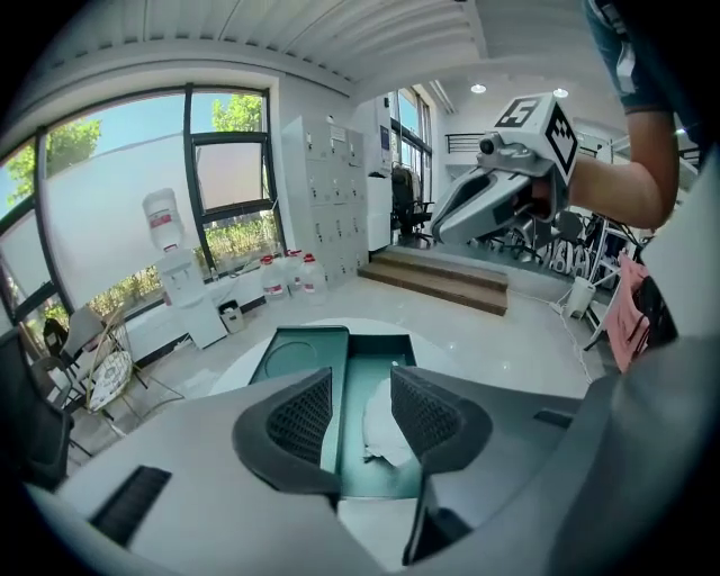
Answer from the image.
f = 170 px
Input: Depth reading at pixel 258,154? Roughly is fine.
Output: It's roughly 5 ft from the lens.
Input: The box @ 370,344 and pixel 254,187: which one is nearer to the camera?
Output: It looks like the box @ 370,344 is nearer.
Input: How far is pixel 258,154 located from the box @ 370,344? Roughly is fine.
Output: Looks like 8 ft.
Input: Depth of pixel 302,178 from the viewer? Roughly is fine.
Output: 5 ft from the camera.
